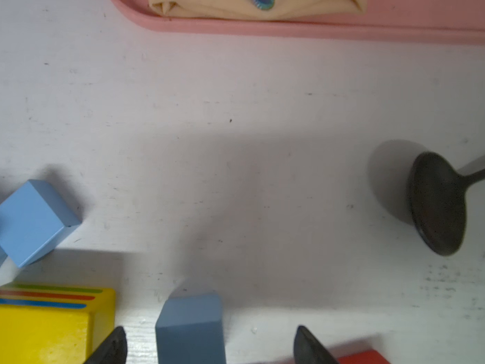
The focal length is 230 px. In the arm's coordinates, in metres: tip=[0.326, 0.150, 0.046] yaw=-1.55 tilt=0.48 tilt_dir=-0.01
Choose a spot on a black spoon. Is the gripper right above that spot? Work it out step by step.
Black spoon: at (436, 204)
Spot straight below the gripper: (211, 327)
Offset right in the picture ≈ 0.116 m
Offset up in the picture ≈ 0.053 m
Picture right, in the arm's axes = (cos(yaw), sin(yaw)) = (cos(-1.55), sin(-1.55)) = (0.021, -1.000)
Picture up, in the arm's axes = (-sin(yaw), cos(yaw)) = (1.000, 0.021)
Move = offset right × picture right + offset up × picture up = 0.116 × (0.021, -1.000) + 0.053 × (1.000, 0.021) = (0.055, -0.115) m
Goal = tip + move = (0.326, 0.150) + (0.055, -0.115) = (0.381, 0.035) m
Length of the move = √(0.055² + (-0.115)²) = 0.127 m
Lined up (within 0.02 m)? 0.127 ≥ 0.02, so no
